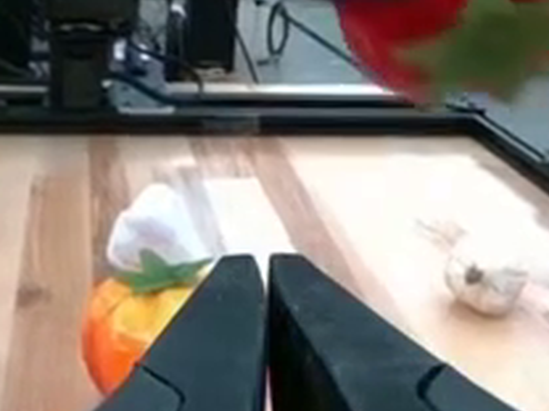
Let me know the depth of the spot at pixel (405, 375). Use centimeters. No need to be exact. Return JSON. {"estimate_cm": 8}
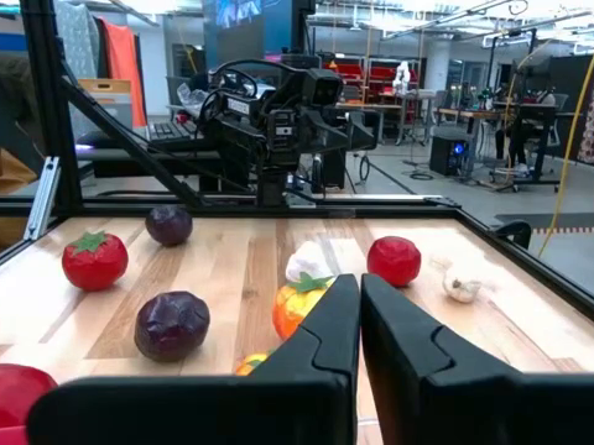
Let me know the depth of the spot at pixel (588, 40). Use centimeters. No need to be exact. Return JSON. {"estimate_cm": 478}
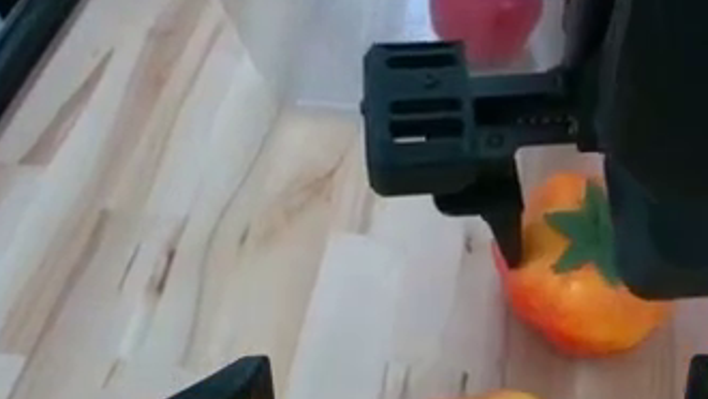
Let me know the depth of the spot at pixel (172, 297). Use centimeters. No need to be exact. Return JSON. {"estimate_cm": 36}
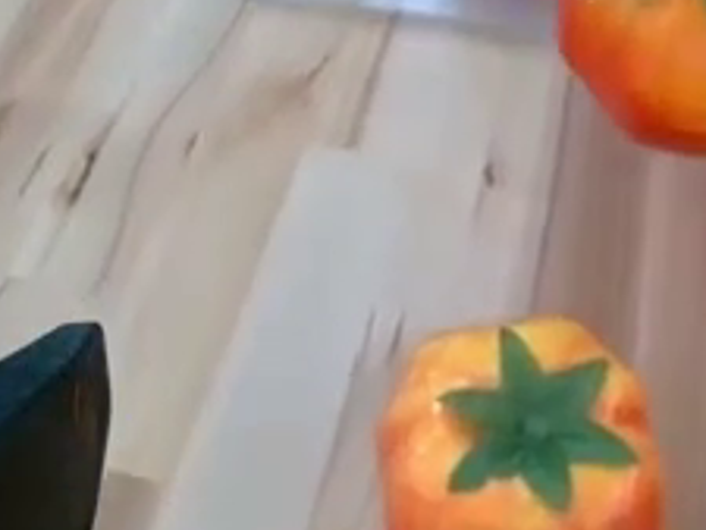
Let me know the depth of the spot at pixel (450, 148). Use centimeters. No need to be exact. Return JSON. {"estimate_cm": 40}
